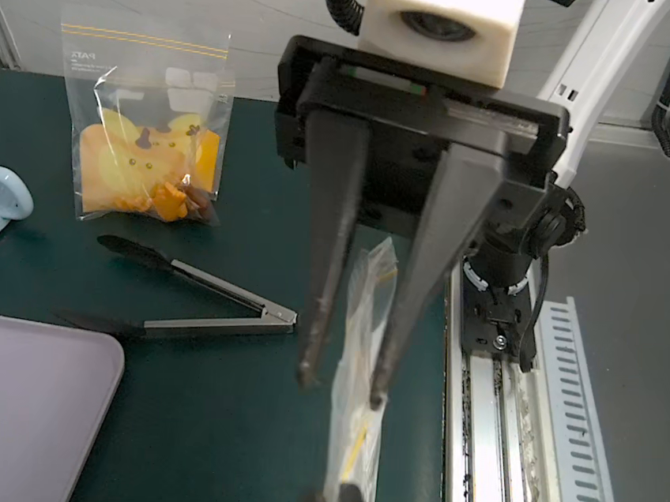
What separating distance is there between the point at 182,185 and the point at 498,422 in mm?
396

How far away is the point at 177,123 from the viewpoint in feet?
1.95

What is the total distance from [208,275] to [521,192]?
41.0 cm

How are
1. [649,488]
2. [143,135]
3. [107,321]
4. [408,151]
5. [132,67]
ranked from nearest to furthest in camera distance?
[408,151], [649,488], [107,321], [132,67], [143,135]

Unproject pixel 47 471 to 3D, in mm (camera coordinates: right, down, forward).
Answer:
(-234, 167, 440)

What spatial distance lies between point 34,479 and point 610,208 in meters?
0.65

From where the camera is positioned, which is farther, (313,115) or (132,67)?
(132,67)

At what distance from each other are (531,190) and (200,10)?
69.0cm

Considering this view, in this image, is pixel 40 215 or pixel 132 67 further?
pixel 40 215

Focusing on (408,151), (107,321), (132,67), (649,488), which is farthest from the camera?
(132,67)

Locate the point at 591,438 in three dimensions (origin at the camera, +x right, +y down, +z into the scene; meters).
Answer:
(0.223, 0.152, 0.477)

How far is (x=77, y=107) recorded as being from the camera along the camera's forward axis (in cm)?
57.8

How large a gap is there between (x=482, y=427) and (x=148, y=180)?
0.43 metres

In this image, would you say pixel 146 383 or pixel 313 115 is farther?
pixel 146 383

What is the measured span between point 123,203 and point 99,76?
13.2 centimetres

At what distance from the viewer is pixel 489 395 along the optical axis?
0.50m

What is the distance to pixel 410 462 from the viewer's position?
461 millimetres

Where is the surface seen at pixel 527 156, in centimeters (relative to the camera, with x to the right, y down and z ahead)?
(6.7, -3.1, 18.6)

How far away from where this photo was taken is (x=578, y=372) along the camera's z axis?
1.694ft

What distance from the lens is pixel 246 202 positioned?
64.2 centimetres

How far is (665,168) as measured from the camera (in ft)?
2.30

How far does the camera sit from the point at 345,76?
19.2cm

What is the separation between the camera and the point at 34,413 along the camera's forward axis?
18.46 inches
